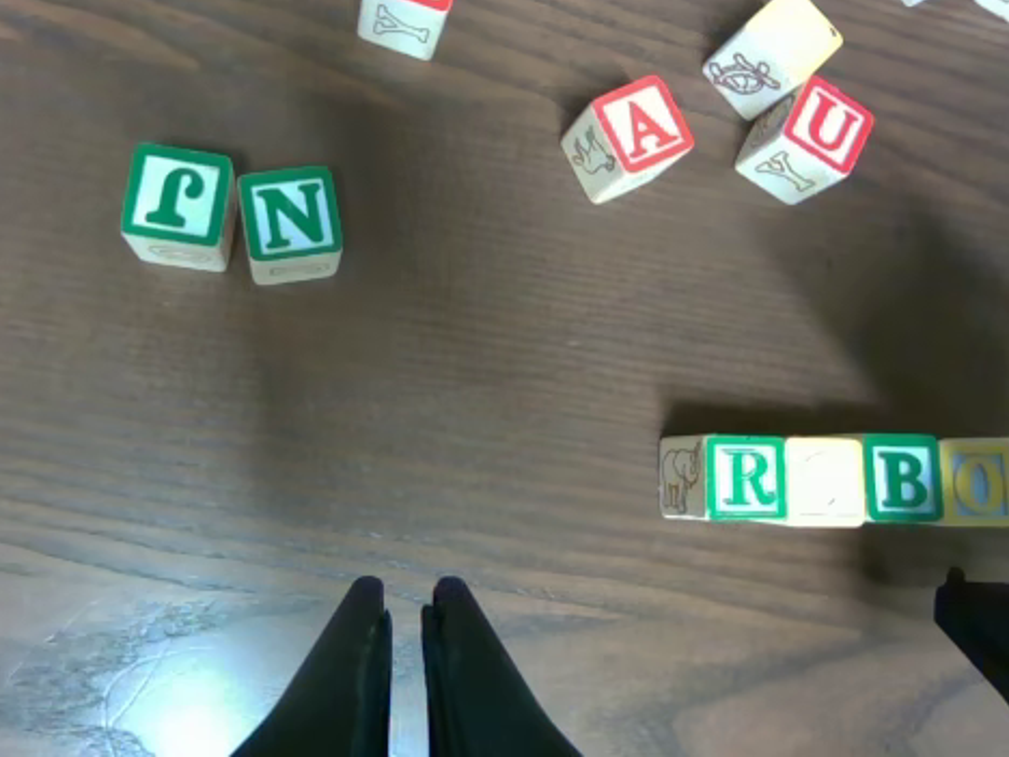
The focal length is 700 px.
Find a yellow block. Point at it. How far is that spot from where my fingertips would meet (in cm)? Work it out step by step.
Where the fingertips would meet: at (395, 617), depth ≈ 9.5 cm
Yellow block: at (979, 494), depth ≈ 24.3 cm
Forward = object depth − fingertip depth = 24.3 − 9.5 = 14.8 cm
Right of the fingertips ≈ 20.3 cm
Down from the fingertips ≈ 1.0 cm
Total distance = √(forward² + right² + down²) = √(14.8² + 20.3² + 1.0²) = 25.1 cm
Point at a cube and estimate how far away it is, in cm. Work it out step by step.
Pixel: (177, 199)
Opposite edges: (126, 199), (228, 214)
Apparent span = √((228 − 126)² + (214 − 199)²) = 103 px
Physical span ≈ 3.1 cm
Depth = focal length × physical span ÷ apparent span = 700 × 3.1 ÷ 103 = 21.1 cm
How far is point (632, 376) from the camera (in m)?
0.262
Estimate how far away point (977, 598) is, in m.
0.235
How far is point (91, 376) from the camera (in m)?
0.233
